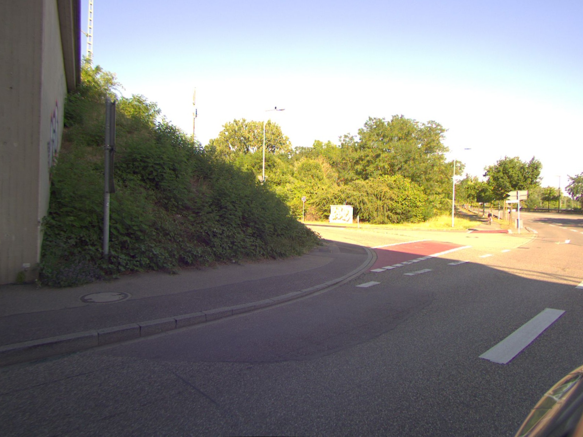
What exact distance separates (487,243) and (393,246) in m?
5.94

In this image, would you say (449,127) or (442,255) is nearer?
(442,255)

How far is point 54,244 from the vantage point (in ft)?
22.3

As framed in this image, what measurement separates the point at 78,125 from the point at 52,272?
8763mm

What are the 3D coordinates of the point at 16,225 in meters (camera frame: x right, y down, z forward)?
(-4.68, 0.11, 5.83)

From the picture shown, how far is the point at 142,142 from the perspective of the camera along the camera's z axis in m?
13.2

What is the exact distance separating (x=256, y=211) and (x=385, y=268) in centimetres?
412

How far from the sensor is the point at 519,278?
9.11m

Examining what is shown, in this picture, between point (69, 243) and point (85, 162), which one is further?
point (85, 162)

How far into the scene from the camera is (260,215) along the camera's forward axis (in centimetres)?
1213

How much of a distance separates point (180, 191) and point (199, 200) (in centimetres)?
66

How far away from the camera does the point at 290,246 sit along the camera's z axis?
1203cm

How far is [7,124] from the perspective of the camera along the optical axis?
569 centimetres

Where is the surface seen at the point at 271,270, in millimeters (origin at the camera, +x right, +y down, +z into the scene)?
(-472, 1153, 8374)

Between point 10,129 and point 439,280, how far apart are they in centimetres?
904

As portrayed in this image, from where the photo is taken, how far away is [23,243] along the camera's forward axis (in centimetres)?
589

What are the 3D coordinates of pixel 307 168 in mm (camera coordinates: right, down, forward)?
(2228, -6817, 51245)

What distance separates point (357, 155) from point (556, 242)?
3680 centimetres

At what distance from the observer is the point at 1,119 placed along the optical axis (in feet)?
18.5

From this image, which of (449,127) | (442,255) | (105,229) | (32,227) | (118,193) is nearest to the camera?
(32,227)

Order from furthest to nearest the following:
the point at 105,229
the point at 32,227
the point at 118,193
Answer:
the point at 118,193 > the point at 105,229 > the point at 32,227

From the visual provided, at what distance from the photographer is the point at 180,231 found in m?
9.19

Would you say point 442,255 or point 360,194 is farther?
point 360,194
